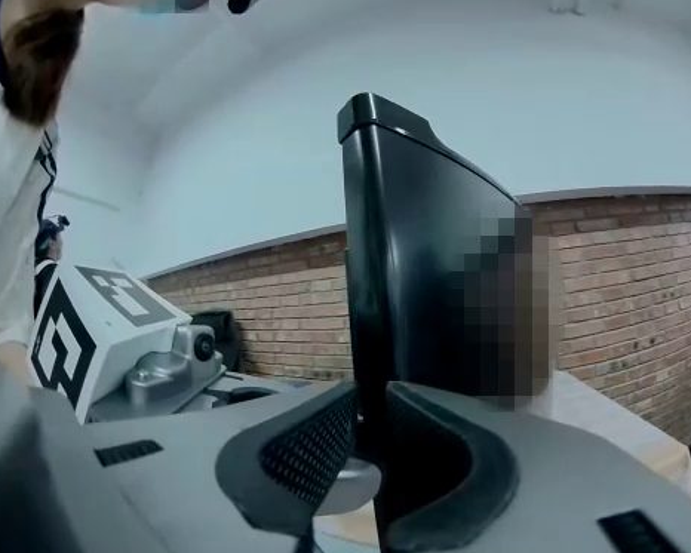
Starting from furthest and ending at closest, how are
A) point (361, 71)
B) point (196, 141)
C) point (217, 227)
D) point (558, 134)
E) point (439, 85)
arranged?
point (196, 141) → point (217, 227) → point (361, 71) → point (439, 85) → point (558, 134)

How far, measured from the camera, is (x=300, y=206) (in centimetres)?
102.8

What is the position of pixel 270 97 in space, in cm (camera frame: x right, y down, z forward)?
(-53.5, -120.6, 125.7)

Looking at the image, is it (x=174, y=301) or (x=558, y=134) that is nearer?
(x=558, y=134)

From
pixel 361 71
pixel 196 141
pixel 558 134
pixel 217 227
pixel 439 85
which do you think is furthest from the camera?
pixel 196 141

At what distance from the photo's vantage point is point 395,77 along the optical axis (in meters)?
0.901

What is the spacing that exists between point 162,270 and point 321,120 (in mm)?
1637

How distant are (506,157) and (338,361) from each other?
112.5 cm

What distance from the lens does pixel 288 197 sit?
1064 millimetres

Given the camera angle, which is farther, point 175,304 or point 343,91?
point 175,304

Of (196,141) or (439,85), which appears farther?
(196,141)

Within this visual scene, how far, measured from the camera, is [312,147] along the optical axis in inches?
41.07

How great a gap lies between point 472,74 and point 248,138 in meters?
1.335

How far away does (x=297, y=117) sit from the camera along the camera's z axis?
1118 millimetres

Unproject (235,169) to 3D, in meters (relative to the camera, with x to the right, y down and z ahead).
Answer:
(-0.706, -0.664, 1.278)

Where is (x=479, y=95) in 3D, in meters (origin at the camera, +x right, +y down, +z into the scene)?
(0.578, -0.813, 0.725)

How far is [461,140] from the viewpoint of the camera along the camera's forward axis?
0.751 meters

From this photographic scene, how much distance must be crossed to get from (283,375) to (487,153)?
1.401 meters

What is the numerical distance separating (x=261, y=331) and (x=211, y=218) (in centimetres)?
78.1

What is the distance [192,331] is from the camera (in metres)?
0.123

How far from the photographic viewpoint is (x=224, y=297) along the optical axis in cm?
138.3

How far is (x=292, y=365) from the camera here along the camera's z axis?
110.9 cm

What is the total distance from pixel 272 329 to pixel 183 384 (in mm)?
1144
